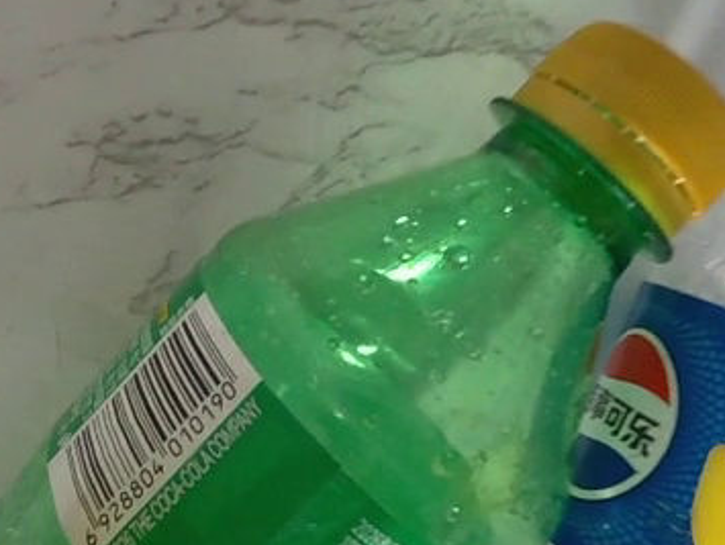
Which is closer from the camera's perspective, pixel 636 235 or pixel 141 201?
pixel 636 235

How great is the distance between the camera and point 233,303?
0.310 feet

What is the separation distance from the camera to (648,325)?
115mm

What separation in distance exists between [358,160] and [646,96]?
0.186 feet

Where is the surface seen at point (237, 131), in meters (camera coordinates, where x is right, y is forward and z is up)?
(-0.022, 0.139, 0.025)

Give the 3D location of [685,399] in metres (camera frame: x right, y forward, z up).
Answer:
(0.043, 0.108, -0.017)

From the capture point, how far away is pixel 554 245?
0.10 m

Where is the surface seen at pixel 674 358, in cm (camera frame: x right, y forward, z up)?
(4.2, 11.0, -1.1)

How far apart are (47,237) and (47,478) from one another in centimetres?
5.4

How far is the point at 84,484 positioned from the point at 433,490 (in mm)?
42

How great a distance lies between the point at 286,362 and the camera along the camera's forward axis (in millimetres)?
90

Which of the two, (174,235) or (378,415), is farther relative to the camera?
(174,235)

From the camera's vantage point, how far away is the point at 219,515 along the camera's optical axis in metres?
0.09

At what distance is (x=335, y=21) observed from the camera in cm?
13.6

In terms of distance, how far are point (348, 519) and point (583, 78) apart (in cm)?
5.9

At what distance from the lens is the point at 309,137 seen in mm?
140

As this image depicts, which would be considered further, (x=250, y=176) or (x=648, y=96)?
(x=250, y=176)

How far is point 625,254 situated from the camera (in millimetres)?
102

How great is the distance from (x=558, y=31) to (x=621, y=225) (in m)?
0.05

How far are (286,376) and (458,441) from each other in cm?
2.1

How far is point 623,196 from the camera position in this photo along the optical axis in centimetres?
9.8
